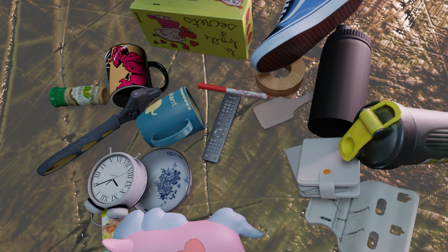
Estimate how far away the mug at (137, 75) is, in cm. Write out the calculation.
Edge pixels: (107, 75), (168, 75)
Actual size ≈ 12.1 cm
Size in pixels = 168 − 107 = 61 px
Focal length ≈ 320 px
Depth = focal length × actual size ÷ size in pixels = 320 × 12.1 ÷ 61 = 63.5 cm
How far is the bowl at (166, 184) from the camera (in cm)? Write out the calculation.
Edge pixels: (165, 148), (165, 212)
Actual size ≈ 10.9 cm
Size in pixels = 212 − 148 = 64 px
Depth = focal length × actual size ÷ size in pixels = 320 × 10.9 ÷ 64 = 54.5 cm
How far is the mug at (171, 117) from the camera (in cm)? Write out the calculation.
Edge pixels: (140, 134), (197, 106)
Actual size ≈ 11.1 cm
Size in pixels = √((197 − 140)² + (134 − 106)²) = 64 px
Depth = focal length × actual size ÷ size in pixels = 320 × 11.1 ÷ 64 = 55.5 cm
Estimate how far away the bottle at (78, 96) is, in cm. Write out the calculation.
Edge pixels: (48, 97), (108, 95)
Actual size ≈ 12.0 cm
Size in pixels = √((108 − 48)² + (97 − 95)²) = 60 px
Depth = focal length × actual size ÷ size in pixels = 320 × 12.0 ÷ 60 = 64.0 cm
